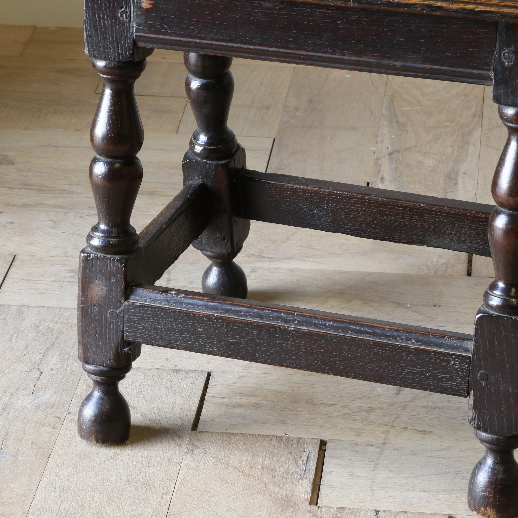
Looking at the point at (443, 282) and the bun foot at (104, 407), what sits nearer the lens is the bun foot at (104, 407).
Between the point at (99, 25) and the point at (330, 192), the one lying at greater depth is the point at (330, 192).
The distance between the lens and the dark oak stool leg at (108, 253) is 1.114 meters.
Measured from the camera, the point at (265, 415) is 1.215 meters away.
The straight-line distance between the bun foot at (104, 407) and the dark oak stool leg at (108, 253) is 0.156 meters.
